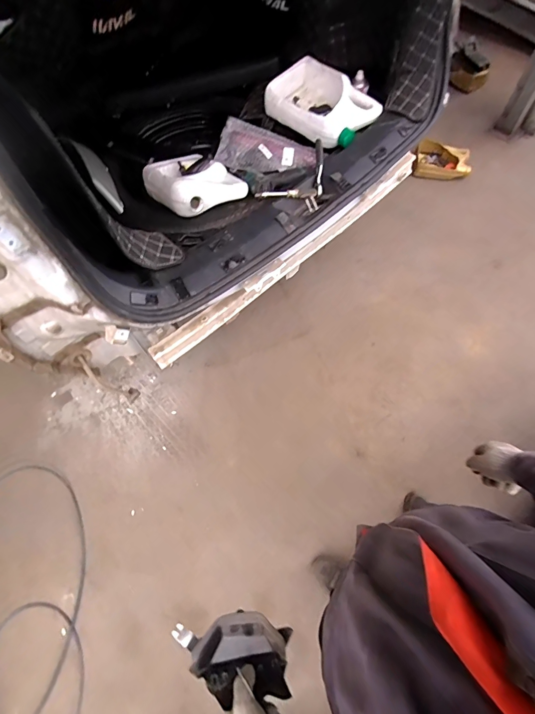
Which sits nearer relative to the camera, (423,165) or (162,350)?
(162,350)

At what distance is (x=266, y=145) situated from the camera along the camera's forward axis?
1.093 meters

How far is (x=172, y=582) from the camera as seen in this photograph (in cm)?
125.2

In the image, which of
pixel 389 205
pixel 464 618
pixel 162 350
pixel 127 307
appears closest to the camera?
pixel 464 618

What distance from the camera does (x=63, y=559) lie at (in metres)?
1.274

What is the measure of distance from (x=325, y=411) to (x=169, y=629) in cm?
90.7

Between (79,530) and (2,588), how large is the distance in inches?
10.38

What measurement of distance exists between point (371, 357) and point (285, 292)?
0.502 meters

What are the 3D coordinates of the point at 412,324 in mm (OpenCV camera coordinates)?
(643, -144, 1624)

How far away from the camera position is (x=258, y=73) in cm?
123.8

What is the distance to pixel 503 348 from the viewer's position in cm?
157.2

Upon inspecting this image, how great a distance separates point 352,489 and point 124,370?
1.079 metres

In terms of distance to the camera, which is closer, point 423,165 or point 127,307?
point 127,307

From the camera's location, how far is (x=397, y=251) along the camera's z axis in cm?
177.7

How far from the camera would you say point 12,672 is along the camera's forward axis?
44.86 inches

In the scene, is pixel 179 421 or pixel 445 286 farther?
pixel 445 286

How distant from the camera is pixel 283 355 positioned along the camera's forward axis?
1.540m

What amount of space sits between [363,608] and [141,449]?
4.078 ft

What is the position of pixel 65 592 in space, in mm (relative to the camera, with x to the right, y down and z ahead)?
(-687, 801, 1240)

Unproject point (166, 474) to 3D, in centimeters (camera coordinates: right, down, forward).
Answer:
(-38.9, 45.3, 140.5)

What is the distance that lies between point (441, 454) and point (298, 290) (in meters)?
0.921

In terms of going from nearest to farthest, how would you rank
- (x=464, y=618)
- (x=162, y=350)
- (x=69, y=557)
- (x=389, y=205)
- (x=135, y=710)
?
(x=464, y=618)
(x=162, y=350)
(x=135, y=710)
(x=69, y=557)
(x=389, y=205)

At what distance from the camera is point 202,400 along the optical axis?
4.991 feet
